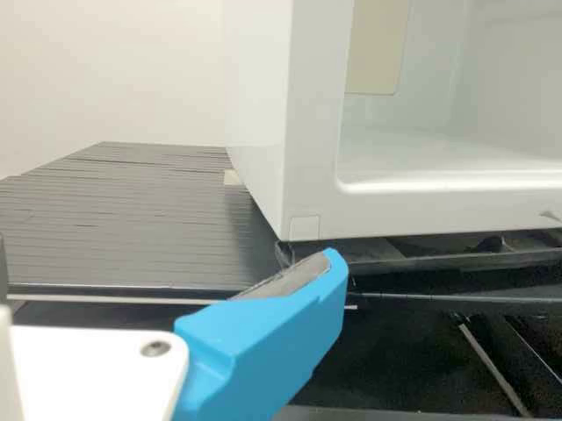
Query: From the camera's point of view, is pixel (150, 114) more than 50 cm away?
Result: yes
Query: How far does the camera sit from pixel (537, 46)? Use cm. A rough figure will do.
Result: 41
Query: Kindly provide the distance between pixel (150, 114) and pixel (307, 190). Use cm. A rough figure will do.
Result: 72
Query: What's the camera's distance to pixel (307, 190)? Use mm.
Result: 241
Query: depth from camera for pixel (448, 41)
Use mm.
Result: 513
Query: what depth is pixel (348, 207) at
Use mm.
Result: 249
